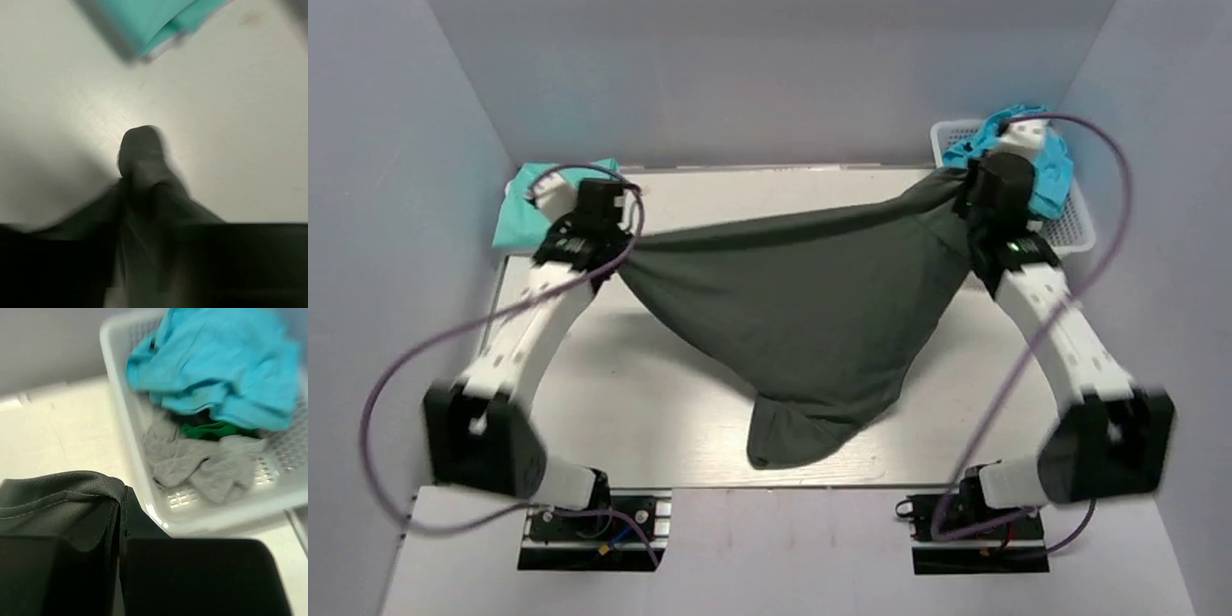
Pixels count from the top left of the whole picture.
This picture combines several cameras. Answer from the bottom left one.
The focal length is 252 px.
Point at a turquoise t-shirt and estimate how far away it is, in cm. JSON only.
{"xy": [216, 366], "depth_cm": 33.2}
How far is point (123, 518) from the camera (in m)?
0.096
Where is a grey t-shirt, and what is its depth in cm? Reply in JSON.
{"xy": [203, 465], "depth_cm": 34.6}
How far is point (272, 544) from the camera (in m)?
0.372
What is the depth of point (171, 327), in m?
0.389
